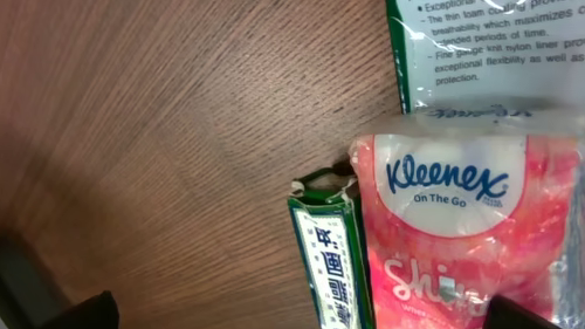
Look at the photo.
[request] Left or right: which way does the green package at pixel (x=516, y=35) travel to reach the narrow pack at pixel (x=332, y=281) in this shot?
[reply] left
[request] Picture-wise, does getting the green package at pixel (x=516, y=35) to the narrow pack at pixel (x=332, y=281) require moving it down or up?
[reply] down
[request] Locate the narrow pack at pixel (x=332, y=281) first; is the pink Kleenex tissue pack at pixel (x=468, y=246) on its left or right side in the image?
[reply] right
[request] Assuming the green package at pixel (x=516, y=35) stays put, should the pink Kleenex tissue pack at pixel (x=468, y=246) be carried down or up in the picture to reach it?
[reply] up
[request] Along the camera's depth axis, is the narrow pack at pixel (x=332, y=281) closer or farther than the pink Kleenex tissue pack at pixel (x=468, y=246)?
[reply] farther
